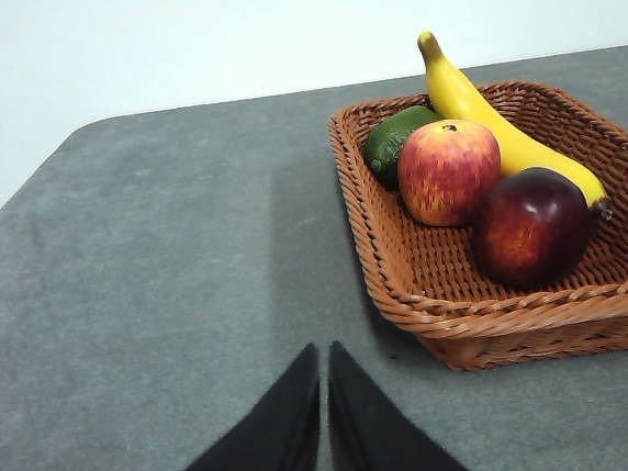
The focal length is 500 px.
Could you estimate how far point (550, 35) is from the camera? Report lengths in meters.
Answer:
0.703 m
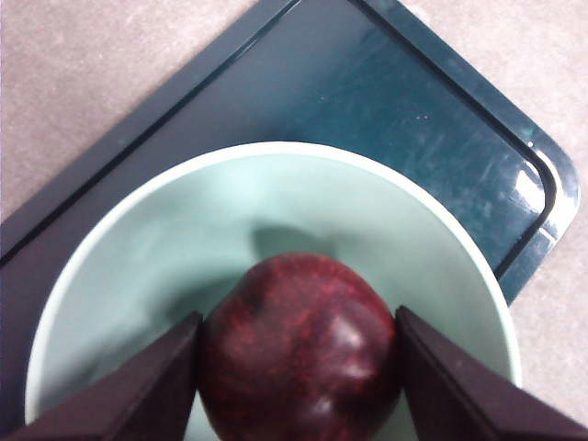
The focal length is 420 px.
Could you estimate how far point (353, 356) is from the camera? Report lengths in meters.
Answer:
0.095 m
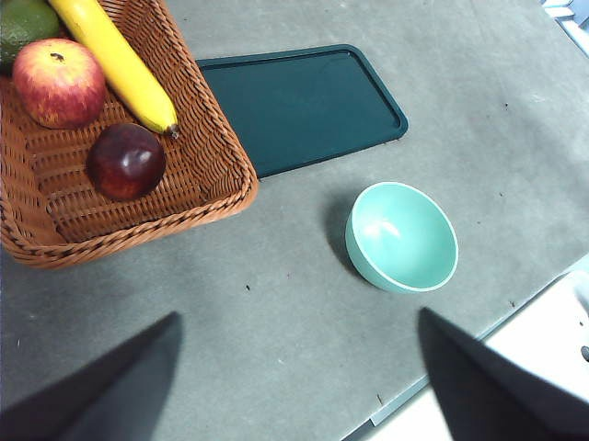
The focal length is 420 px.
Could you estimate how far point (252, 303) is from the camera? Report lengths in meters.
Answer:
0.386 m
